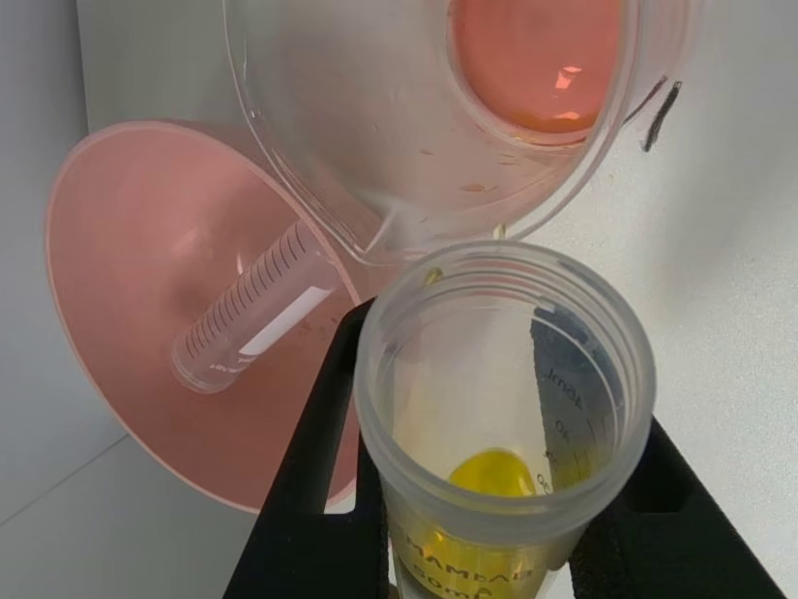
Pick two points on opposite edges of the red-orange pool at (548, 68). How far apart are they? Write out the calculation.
True size ≈ 5.0 cm
Opposite edges: (459, 68), (614, 68)
Apparent size = 614 − 459 = 155 px
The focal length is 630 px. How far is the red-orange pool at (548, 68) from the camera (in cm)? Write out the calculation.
Depth = focal length × true size / apparent size = 630 × 5.0 / 155 = 20.3 cm
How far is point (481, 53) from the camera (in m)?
0.204
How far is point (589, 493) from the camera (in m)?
0.077
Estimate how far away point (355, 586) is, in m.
0.069
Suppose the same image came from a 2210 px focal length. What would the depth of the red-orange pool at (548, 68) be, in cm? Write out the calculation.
Depth = focal length × true size / apparent size = 2210 × 5.0 / 155 = 71.3 cm
